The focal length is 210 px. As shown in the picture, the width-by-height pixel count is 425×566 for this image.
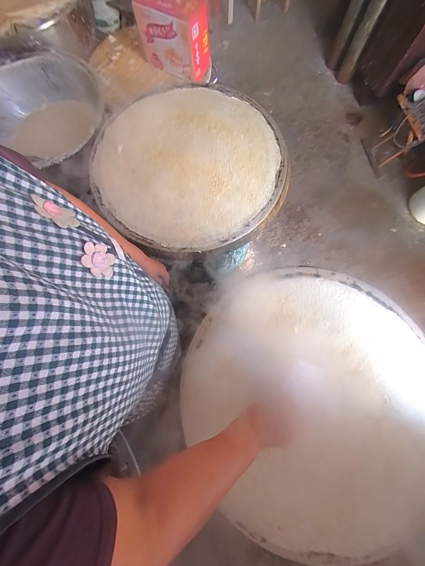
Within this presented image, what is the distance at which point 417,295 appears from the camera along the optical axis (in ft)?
4.206

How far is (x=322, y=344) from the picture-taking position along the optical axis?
1.633 feet

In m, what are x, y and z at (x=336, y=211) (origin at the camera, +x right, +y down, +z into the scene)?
(0.860, -0.499, 1.428)

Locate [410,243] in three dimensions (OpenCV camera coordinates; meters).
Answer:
(1.330, -0.263, 1.387)

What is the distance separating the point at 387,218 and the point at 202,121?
141.8cm

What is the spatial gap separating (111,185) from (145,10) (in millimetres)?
803

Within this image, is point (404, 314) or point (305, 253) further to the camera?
point (305, 253)

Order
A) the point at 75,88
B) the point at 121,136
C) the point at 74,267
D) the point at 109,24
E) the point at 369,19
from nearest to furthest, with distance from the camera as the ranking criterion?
the point at 74,267 < the point at 121,136 < the point at 75,88 < the point at 369,19 < the point at 109,24

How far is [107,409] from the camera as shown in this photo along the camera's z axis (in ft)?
0.696

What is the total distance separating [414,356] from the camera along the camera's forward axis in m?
0.504

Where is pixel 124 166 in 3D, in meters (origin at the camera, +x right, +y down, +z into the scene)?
(-0.288, -0.379, 0.671)

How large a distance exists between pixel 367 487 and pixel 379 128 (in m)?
1.941

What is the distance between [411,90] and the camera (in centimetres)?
121.7

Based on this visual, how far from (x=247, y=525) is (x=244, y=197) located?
80.7cm

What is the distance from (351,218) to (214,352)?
143.9cm

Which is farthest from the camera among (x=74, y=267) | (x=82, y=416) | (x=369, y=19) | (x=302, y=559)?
(x=369, y=19)

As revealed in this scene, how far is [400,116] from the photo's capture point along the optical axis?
4.047 feet

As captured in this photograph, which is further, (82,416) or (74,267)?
(74,267)

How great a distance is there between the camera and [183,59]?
919 mm

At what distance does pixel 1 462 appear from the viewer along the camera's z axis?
126 mm

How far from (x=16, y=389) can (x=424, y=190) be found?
197.1cm

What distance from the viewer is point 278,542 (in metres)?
0.437

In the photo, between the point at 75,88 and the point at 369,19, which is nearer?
the point at 75,88
